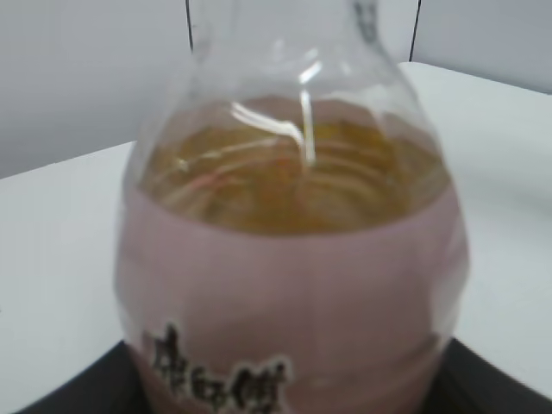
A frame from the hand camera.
What depth would a depth sensor at the camera report for the surface at (x=416, y=73)?
64.8 cm.
Please tell me the depth of the surface at (x=472, y=34) as seen from the camera.
65.8 cm.
Which is the closer of the two, the surface at (x=439, y=24) or the surface at (x=78, y=65)?
The surface at (x=78, y=65).
The surface at (x=22, y=294) is how far from the camera?
25.9 cm.
Find the depth of the surface at (x=24, y=188).
35.8 cm.
From this vantage point, how far off is the surface at (x=40, y=28)?
43.6 cm.
Give me the direct distance from the surface at (x=40, y=28) to the surface at (x=22, y=294).
30.2 cm.
